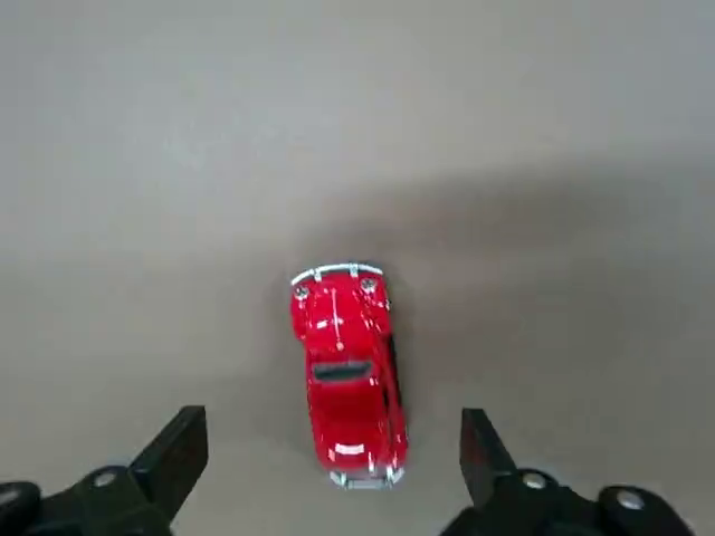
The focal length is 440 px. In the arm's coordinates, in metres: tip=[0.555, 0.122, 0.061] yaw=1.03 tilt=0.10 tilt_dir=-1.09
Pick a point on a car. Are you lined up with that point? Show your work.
Car: pixel (343, 375)
Going straight down, the gripper lands at: (344, 377)
Offset right in the picture ≈ -0.001 m
Offset up in the picture ≈ 0.000 m
Picture right, in the arm's axes = (cos(yaw), sin(yaw)) = (cos(1.03), sin(1.03)) = (0.515, 0.857)
Picture up, in the arm's axes = (-sin(yaw), cos(yaw)) = (-0.857, 0.515)
Move = offset right · picture right + offset up · picture up = -0.001 · (0.515, 0.857) + 0.000 · (-0.857, 0.515) = (-0.001, -0.001) m
New position = tip + move = (0.555, 0.122) + (-0.001, -0.001) = (0.554, 0.121) m
Distance to move = √((-0.001)² + (-0.001)²) = 0.001 m
Lined up (within 0.02 m)? 0.001 < 0.02, so yes
